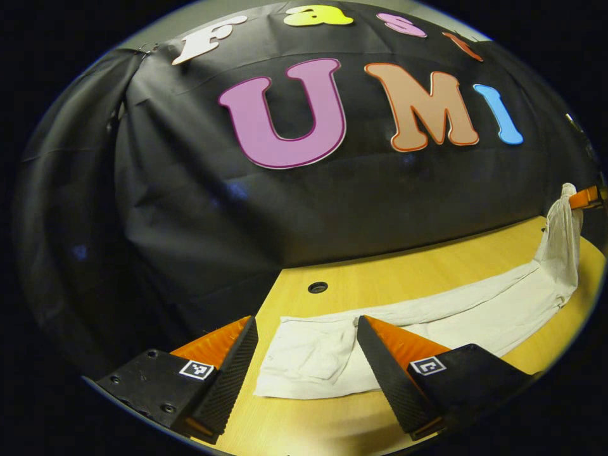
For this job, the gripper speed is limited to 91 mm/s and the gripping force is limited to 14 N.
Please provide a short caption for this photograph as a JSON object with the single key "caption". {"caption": "A fisheye view of gripper jaws above a table with a length of pale fabric, in front of a dark backdrop bearing large letters"}
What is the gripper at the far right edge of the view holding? A piece of pale fabric
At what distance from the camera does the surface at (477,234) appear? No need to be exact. The surface at (477,234) is at a depth of 503 mm.
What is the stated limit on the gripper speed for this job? 91 mm/s
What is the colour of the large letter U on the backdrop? Light purple
